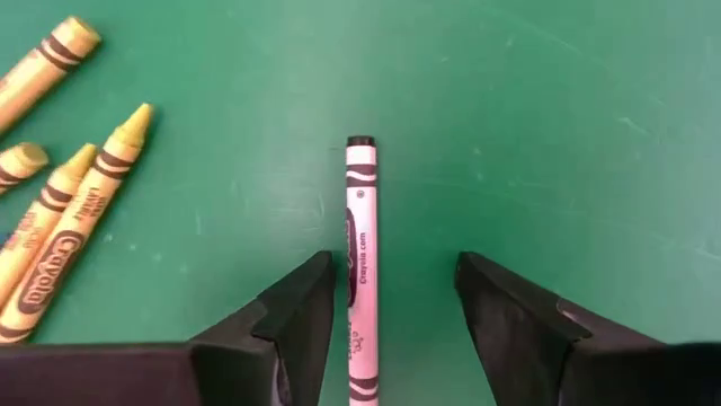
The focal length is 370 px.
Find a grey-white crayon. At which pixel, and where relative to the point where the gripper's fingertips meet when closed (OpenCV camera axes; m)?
[361, 271], offset (-0.011, 0.000, -0.001)

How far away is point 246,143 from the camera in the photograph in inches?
4.57

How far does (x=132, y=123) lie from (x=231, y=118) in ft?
0.090

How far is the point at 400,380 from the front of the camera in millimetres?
115

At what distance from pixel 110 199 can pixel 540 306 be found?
0.126 meters

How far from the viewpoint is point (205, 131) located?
116mm

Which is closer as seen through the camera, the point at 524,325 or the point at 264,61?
the point at 524,325

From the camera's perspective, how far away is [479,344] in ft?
0.301

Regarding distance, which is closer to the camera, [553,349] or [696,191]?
[553,349]

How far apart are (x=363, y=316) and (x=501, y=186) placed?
0.059m

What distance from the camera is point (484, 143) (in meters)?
0.115

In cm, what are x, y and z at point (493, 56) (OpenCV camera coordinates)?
(4.1, -4.7, 11.5)

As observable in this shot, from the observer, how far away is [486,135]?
0.115m

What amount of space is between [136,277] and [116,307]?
0.46 inches

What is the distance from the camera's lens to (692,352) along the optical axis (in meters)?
0.038

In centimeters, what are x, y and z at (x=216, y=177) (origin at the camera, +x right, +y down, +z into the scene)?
(-4.7, -0.9, 11.6)

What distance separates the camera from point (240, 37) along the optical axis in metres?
0.116
